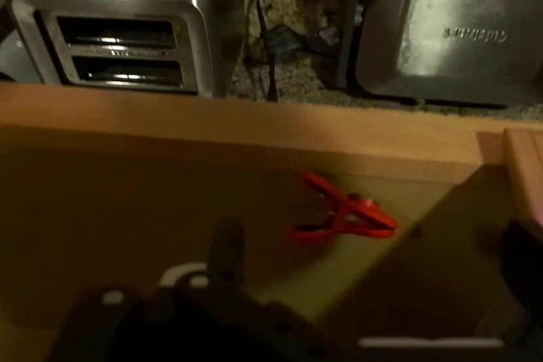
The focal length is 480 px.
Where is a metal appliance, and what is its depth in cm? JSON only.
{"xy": [128, 23], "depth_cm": 60.5}
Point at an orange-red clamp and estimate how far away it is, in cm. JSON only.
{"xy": [375, 225], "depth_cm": 30.9}
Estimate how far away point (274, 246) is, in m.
0.349
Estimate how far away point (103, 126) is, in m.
0.291
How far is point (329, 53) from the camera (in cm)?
70.7
